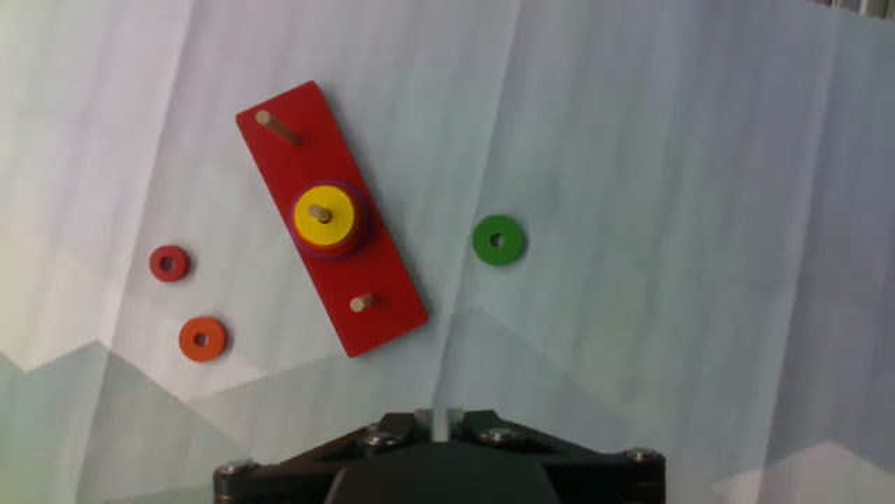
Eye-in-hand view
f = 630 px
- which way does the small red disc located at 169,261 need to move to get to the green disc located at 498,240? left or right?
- Right.
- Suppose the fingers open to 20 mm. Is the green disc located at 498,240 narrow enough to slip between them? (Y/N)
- N.
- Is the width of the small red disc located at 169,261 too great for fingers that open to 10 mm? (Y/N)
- Y.
